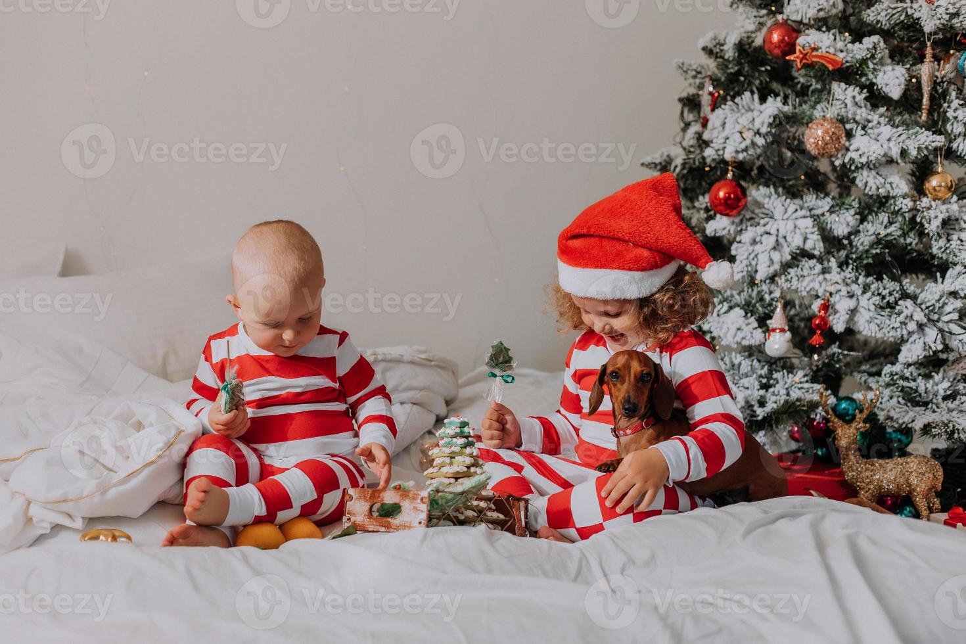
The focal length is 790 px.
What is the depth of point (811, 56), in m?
1.832
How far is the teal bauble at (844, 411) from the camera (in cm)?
192.6
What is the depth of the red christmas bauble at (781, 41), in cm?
187.5
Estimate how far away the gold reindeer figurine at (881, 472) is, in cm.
175.0
